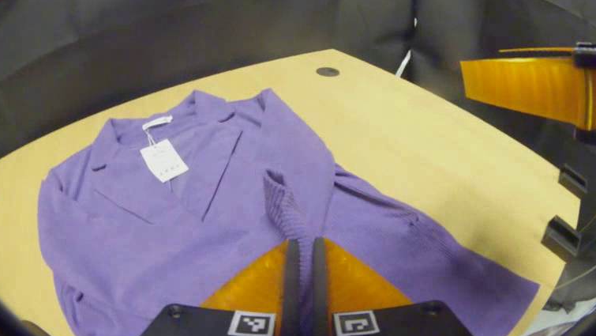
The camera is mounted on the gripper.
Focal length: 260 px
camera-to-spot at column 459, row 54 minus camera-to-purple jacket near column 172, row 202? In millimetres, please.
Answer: by 223 mm
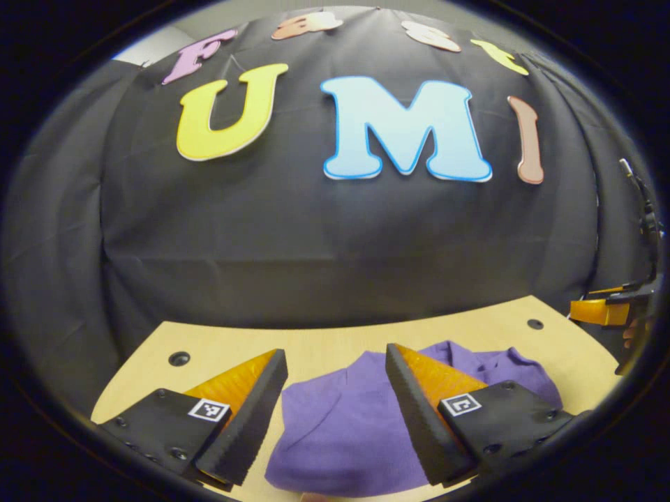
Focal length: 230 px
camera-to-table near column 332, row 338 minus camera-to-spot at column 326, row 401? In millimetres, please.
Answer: by 184 mm
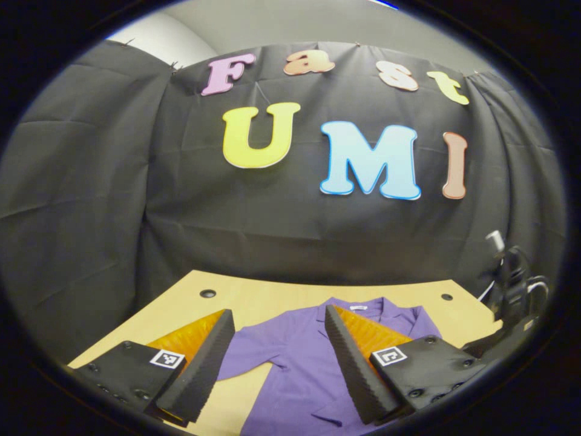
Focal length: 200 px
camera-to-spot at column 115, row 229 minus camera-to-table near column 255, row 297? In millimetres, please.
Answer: by 112 mm
